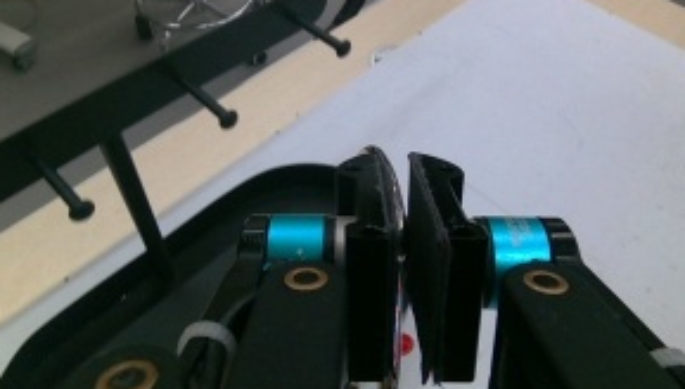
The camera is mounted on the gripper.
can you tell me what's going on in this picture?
a black robot gripper with its two jaws nearly together is over a white surface, next to a black rack with pegs and a wheeled base in the background.
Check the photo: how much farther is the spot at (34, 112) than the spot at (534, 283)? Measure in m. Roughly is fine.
1.24 m.
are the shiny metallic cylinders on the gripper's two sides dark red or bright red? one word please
blue
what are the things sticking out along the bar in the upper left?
black pegs with rounded ends
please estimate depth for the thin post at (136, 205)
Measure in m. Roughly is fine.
0.28 m.
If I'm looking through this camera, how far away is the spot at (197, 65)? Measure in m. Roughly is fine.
0.23 m.
